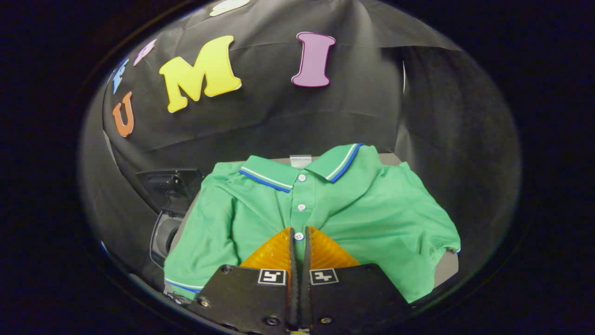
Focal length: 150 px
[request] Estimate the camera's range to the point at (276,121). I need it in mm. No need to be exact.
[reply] 555
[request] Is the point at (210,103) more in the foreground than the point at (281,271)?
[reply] Nope
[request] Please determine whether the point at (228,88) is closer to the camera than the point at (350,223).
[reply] Nope
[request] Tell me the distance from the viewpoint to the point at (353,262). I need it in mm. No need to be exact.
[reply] 77
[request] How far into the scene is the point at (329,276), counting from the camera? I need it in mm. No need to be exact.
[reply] 60
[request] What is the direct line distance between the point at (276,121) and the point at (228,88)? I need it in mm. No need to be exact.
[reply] 253
